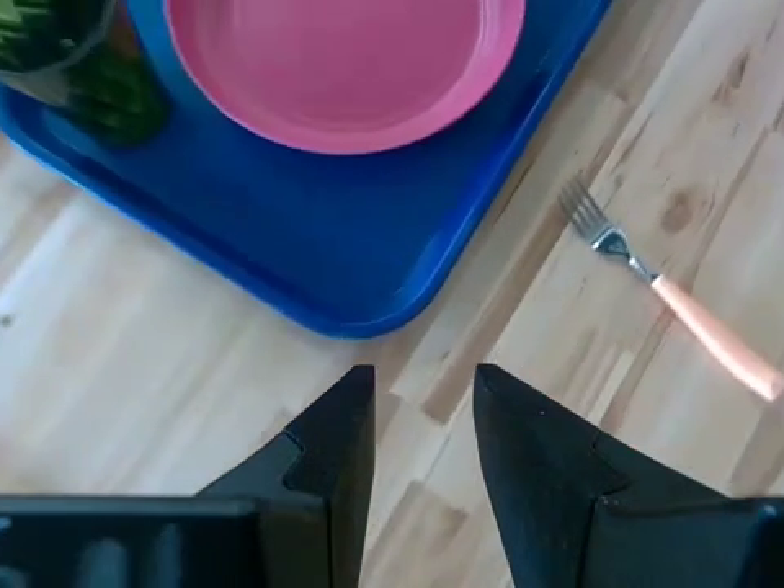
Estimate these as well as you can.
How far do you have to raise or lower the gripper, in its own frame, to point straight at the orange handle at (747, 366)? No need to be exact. Down 11 cm.
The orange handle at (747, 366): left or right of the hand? Right.
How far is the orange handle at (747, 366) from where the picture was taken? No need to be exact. 37 cm.
